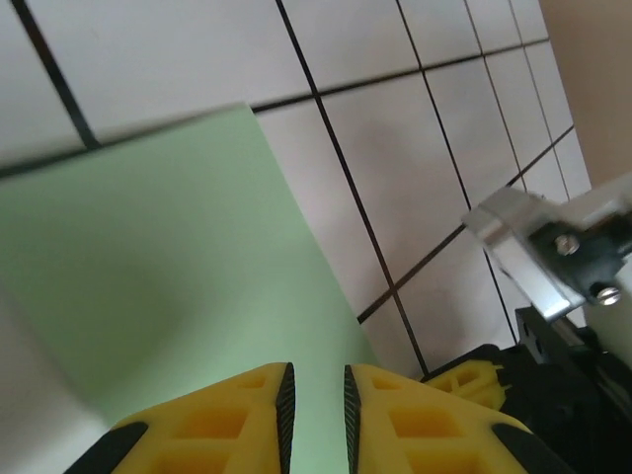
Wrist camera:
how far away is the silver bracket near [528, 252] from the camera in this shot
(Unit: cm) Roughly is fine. 12cm
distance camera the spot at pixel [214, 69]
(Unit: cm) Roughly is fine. 14cm
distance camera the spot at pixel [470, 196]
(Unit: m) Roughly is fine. 0.26m
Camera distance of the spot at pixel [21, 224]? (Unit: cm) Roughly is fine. 10cm
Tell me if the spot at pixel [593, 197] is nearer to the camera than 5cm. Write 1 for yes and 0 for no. 0
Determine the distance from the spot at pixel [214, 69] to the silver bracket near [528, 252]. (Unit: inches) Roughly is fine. 5in
